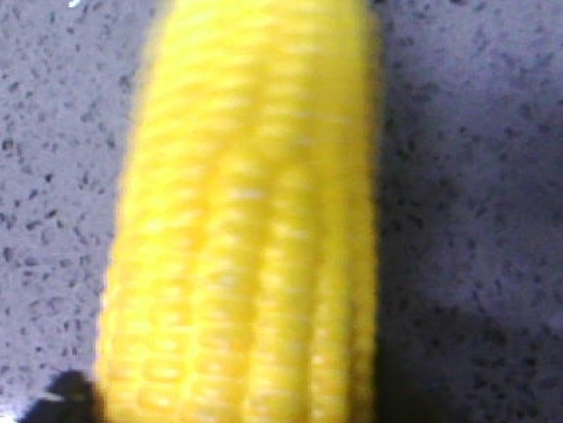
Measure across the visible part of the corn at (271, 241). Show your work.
Physical size ≈ 4.2 cm
Endpoints: (114, 241), (373, 242)
Size in pixels = √((373 − 114)² + (242 − 241)²) = 259 px
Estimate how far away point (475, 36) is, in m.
0.151
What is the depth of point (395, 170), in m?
0.149
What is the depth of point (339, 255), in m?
0.107
